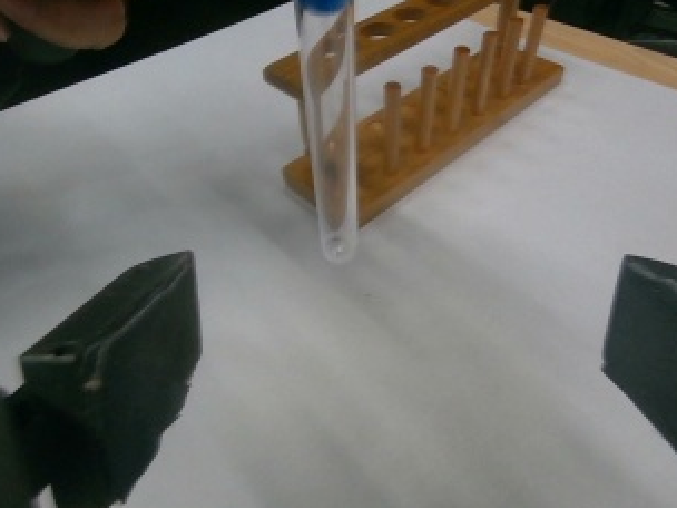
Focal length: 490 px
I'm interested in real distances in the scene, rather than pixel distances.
[INFO] distance between pixel (x=593, y=208) and pixel (x=422, y=317): 5.4 inches.
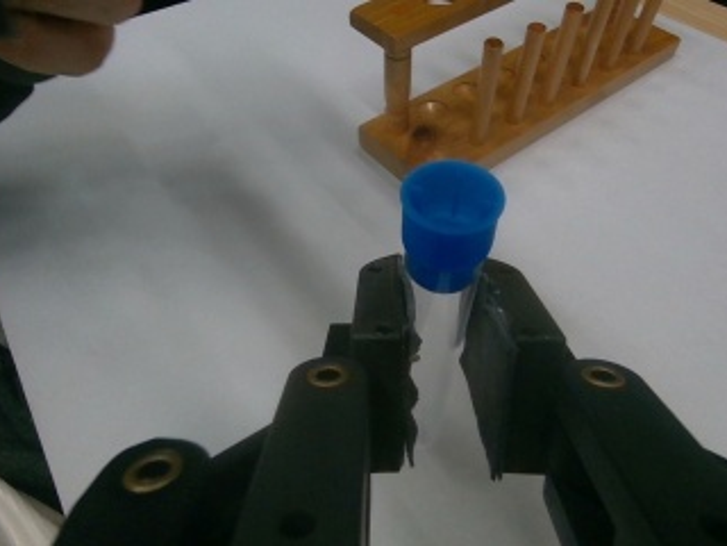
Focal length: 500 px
[INFO] distance between pixel (x=475, y=305) and pixel (x=126, y=353): 7.6 inches.
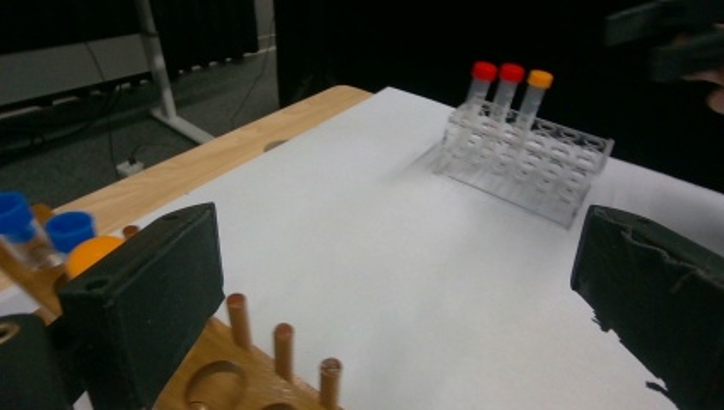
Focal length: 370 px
[INFO] distance between pixel (x=648, y=381) and pixel (x=347, y=199): 11.0 inches.
